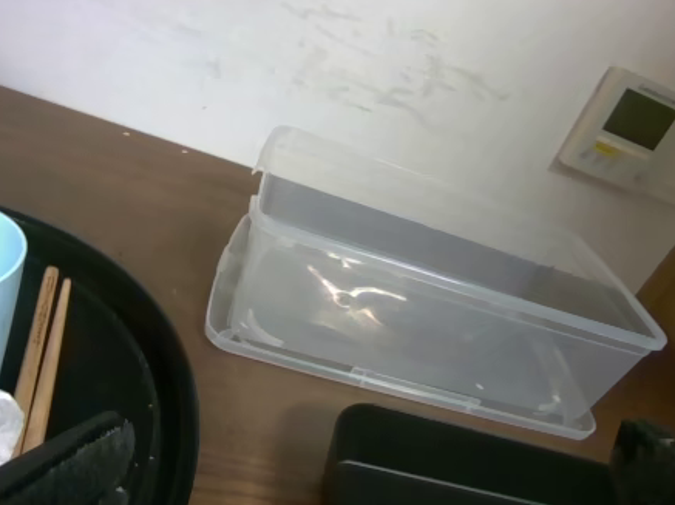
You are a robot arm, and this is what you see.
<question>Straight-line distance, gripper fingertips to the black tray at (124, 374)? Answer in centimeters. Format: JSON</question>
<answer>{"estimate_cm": 24.0}</answer>
